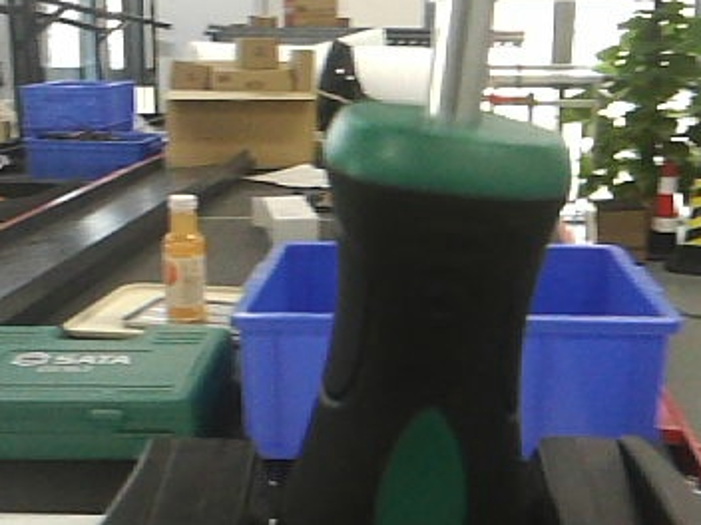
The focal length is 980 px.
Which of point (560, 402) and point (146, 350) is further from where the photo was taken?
point (146, 350)

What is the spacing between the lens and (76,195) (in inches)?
94.23

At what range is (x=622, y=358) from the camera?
1.006m

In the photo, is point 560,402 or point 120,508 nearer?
point 120,508

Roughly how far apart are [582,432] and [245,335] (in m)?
0.367

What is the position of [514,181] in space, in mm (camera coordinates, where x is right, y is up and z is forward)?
(16, 8, 92)

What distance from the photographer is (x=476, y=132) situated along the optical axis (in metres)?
0.092

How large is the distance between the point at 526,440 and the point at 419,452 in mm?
966

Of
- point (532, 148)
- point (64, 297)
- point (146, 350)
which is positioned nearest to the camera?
point (532, 148)

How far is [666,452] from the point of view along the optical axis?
3.456 feet

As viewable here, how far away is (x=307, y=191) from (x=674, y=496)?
253.4 centimetres

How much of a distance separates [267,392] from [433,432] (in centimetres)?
97.1

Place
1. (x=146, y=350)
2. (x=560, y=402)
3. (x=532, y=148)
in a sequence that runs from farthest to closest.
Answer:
(x=146, y=350), (x=560, y=402), (x=532, y=148)

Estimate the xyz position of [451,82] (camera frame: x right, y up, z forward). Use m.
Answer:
(0.009, 0.017, 0.090)

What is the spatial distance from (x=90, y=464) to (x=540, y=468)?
1.051 m

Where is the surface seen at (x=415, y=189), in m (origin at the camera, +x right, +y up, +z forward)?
(0.006, 0.007, 0.092)

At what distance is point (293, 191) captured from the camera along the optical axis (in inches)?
103.47

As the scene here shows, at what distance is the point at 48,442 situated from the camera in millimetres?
1084

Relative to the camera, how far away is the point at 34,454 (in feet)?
3.572

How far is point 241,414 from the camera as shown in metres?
1.188

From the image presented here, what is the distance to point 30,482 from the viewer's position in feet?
3.551

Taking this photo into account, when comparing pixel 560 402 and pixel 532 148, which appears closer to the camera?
pixel 532 148
